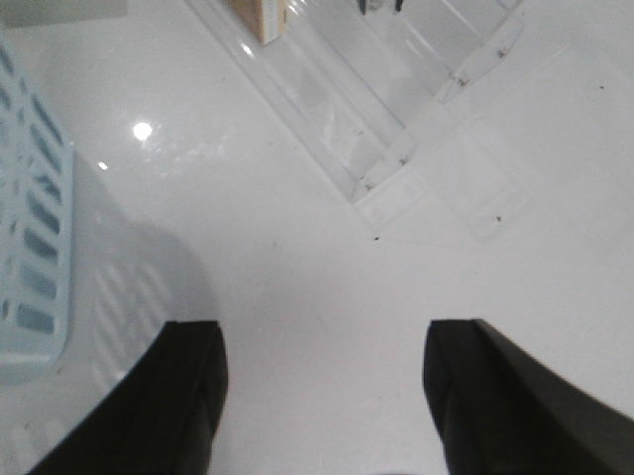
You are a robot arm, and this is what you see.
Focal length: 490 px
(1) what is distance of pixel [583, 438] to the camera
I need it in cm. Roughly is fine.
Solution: about 7 cm
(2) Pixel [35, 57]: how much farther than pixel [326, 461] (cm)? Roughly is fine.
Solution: about 8 cm
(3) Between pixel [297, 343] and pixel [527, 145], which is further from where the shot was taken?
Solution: pixel [527, 145]
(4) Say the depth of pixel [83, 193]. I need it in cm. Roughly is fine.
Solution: about 34 cm
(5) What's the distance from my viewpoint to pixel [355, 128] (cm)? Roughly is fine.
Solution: about 37 cm
